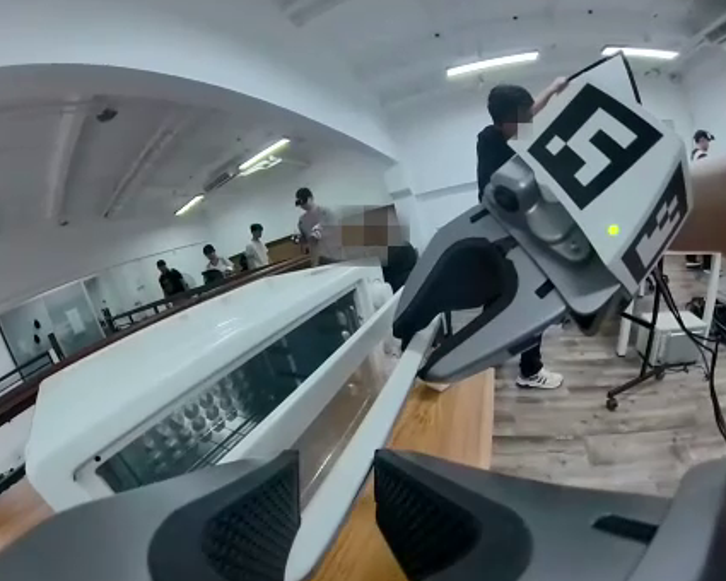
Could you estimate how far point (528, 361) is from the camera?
144.9 cm.
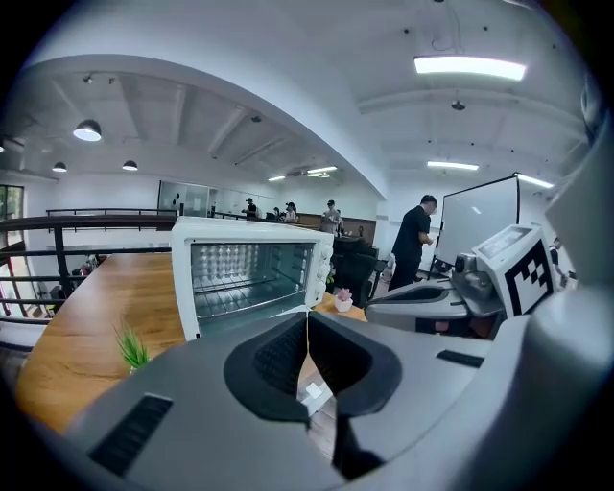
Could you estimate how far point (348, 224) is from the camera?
517.6 cm.
